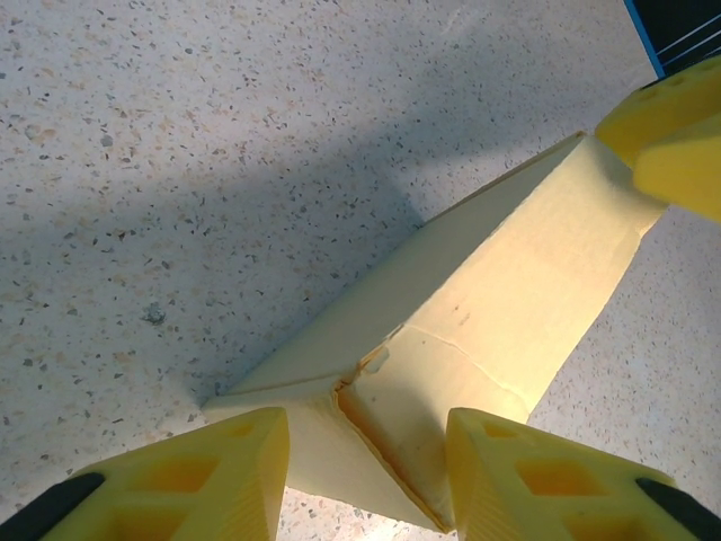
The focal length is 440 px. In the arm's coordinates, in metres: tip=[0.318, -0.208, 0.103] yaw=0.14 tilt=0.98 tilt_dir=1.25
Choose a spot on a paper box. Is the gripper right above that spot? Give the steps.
Paper box: at (474, 312)
Going straight down, the gripper lands at: (366, 431)
Gap right in the image ≈ 0.025 m
Gap up in the image ≈ 0.028 m
Image right, in the arm's axes = (cos(yaw), sin(yaw)) = (cos(0.14), sin(0.14)) = (0.990, 0.140)
Image up, in the arm's axes = (-sin(yaw), cos(yaw)) = (-0.140, 0.990)
Move = gap right × image right + gap up × image up = 0.025 × (0.990, 0.140) + 0.028 × (-0.140, 0.990) = (0.021, 0.031) m
Target = tip + move = (0.318, -0.208) + (0.021, 0.031) = (0.339, -0.177) m
Length of the move = √(0.021² + 0.031²) = 0.037 m
Lined up (within 0.02 m)? 0.037 ≥ 0.02, so no
